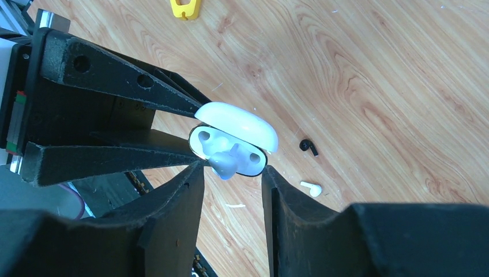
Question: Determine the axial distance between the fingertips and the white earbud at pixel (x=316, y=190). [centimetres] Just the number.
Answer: 9.1

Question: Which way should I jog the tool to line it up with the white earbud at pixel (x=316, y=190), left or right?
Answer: right

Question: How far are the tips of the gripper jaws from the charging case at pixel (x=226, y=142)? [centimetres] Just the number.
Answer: 1.6

